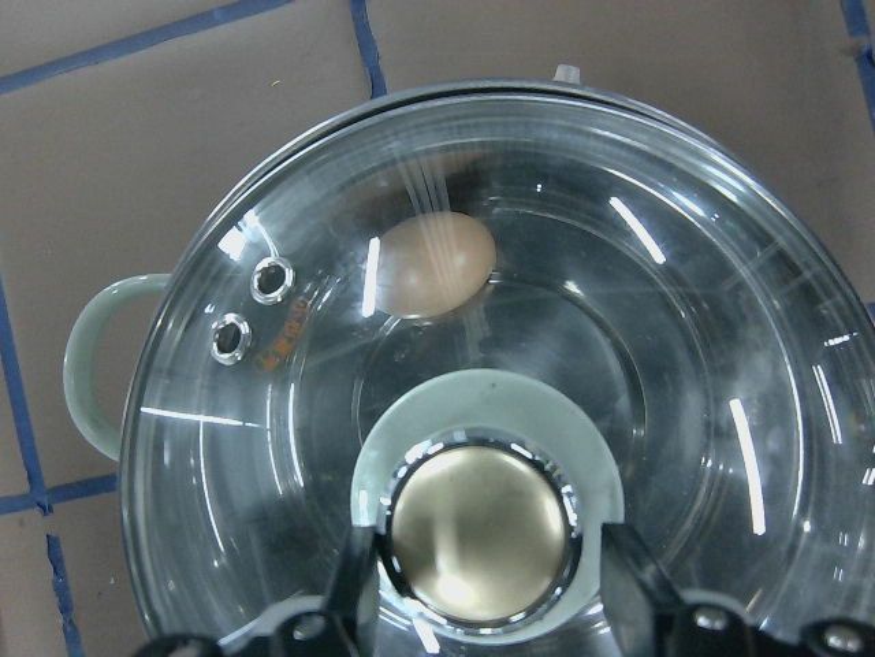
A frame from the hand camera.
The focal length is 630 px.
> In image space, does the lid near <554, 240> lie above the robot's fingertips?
Yes.
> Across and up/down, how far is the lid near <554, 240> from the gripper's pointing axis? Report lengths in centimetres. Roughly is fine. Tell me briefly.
The gripper should go 4 centimetres right and 9 centimetres up.
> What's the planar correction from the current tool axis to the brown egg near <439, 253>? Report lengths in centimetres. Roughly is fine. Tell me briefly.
You'd move 1 centimetre to the left and 8 centimetres up.
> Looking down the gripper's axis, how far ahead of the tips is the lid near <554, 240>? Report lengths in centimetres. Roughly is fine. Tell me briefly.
Looks like 11 centimetres.
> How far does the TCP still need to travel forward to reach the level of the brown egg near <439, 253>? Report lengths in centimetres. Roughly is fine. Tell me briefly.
11 centimetres or so.
